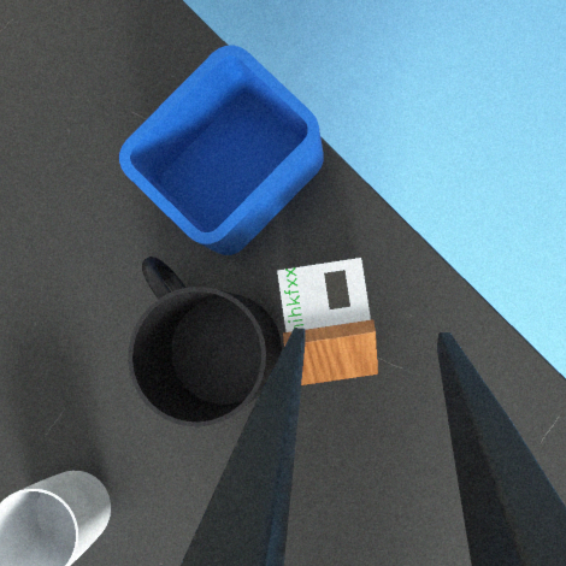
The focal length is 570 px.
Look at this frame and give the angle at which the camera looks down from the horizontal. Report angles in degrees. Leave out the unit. 82
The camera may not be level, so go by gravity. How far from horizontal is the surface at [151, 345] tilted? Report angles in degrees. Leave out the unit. 90
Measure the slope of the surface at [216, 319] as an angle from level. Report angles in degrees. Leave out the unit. 0
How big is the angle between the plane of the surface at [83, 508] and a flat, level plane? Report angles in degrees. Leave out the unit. 88
